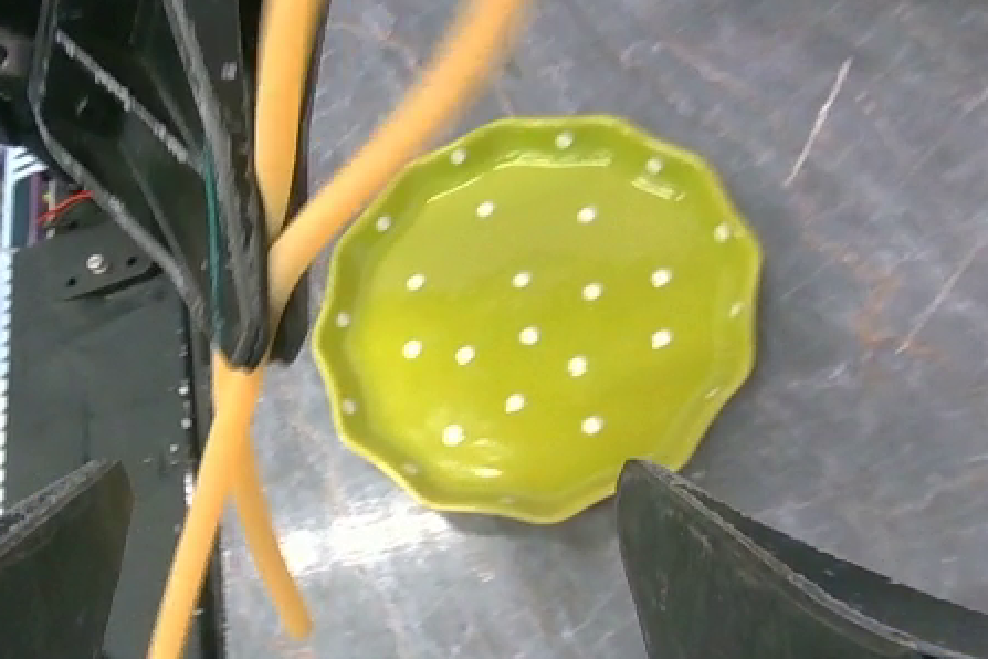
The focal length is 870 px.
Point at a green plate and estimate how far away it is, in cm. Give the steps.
Location: (535, 323)
Opposite edges: (326, 301), (751, 332)
Size in the image = √((751 - 326)² + (332 - 301)²) = 426 px
Actual size ≈ 18.9 cm
Depth = focal length · actual size / size in the image = 870 · 18.9 / 426 = 38.6 cm
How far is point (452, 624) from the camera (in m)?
0.36
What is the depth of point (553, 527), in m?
0.36
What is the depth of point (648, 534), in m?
0.13
